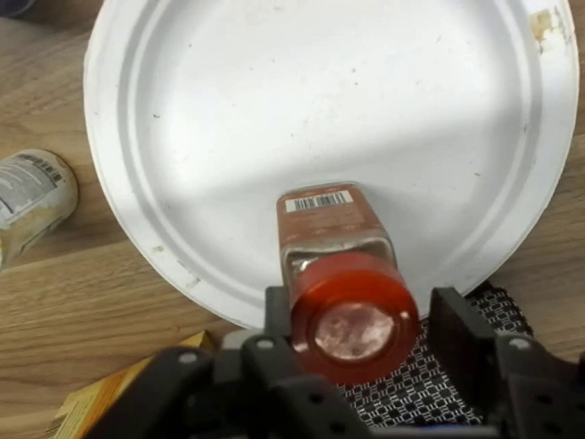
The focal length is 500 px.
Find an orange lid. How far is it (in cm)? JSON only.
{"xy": [355, 325], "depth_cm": 15.0}
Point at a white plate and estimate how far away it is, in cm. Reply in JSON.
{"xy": [260, 98], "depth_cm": 24.1}
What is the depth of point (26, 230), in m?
0.223
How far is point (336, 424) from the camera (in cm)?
9.0
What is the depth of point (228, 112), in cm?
24.5
